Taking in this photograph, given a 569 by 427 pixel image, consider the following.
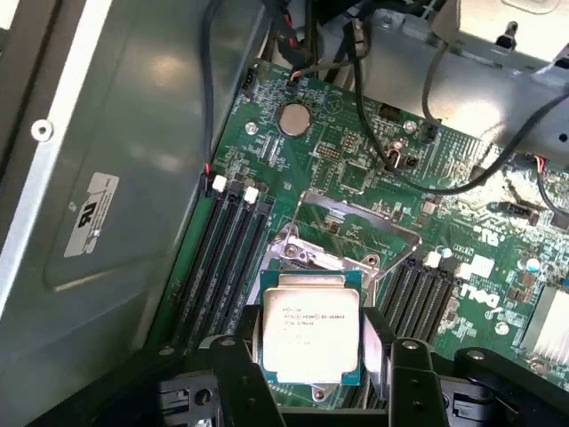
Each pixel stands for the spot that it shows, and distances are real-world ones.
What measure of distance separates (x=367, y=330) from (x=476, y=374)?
46 millimetres

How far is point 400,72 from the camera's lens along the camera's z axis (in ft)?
0.77

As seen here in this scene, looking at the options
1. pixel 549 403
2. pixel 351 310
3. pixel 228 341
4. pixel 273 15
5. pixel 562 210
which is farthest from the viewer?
pixel 562 210

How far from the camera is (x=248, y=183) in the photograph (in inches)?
8.98

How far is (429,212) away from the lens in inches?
8.70

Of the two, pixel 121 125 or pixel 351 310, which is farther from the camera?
pixel 351 310

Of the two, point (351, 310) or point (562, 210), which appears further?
point (562, 210)

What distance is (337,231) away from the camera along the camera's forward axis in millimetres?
226

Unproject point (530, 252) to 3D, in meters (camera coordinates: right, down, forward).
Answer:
(0.157, 0.022, 0.221)

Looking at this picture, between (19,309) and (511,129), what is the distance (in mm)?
279

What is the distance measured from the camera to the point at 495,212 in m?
0.22

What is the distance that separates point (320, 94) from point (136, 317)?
0.18 metres

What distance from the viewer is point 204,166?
21.7 cm

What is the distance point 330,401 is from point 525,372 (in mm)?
164

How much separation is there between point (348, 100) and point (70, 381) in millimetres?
214

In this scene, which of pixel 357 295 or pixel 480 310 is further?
pixel 480 310

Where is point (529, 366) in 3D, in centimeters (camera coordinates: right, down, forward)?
(15.7, 9.6, 22.2)

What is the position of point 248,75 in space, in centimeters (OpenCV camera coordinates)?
(-2.2, -8.9, 21.9)

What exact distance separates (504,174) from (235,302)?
191 mm

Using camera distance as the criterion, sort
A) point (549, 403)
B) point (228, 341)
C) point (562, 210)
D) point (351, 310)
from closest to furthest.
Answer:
point (549, 403)
point (228, 341)
point (351, 310)
point (562, 210)

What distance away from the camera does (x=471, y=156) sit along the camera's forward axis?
0.725 feet

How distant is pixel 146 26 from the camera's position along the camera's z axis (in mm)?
110

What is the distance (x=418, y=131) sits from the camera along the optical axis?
22.3cm
